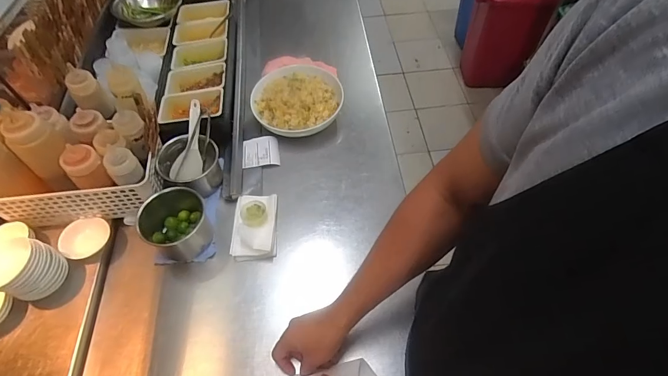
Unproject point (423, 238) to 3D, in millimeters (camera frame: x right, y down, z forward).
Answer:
(115, 65, 485)

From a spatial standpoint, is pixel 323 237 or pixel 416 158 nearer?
pixel 323 237

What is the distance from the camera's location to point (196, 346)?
64.6cm

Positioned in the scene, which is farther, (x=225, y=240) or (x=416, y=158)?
(x=416, y=158)

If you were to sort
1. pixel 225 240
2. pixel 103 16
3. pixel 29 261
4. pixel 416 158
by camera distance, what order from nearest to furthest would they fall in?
pixel 29 261 < pixel 225 240 < pixel 103 16 < pixel 416 158

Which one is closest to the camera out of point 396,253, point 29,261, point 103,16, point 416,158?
point 396,253

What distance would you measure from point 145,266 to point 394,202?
1.670ft

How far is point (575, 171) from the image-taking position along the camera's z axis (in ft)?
0.784

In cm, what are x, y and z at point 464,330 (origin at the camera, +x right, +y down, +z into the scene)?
(11.5, 12.6, 33.5)

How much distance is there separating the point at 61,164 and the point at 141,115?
0.163 m

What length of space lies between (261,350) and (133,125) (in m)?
0.474

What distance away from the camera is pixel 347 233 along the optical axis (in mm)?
743

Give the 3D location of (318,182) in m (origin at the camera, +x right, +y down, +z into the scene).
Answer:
(-0.032, -0.012, 0.818)

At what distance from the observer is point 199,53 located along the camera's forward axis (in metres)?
1.000

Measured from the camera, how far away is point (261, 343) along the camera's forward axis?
0.633m

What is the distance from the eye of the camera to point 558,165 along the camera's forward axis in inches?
9.78

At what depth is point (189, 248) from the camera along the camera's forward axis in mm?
714

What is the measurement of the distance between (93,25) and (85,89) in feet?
0.801

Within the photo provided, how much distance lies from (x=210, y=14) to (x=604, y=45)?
107.2 centimetres

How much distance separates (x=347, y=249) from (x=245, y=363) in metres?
0.261

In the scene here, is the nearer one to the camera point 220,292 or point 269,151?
point 220,292

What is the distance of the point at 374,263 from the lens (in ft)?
1.702

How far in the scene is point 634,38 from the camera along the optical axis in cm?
21.9
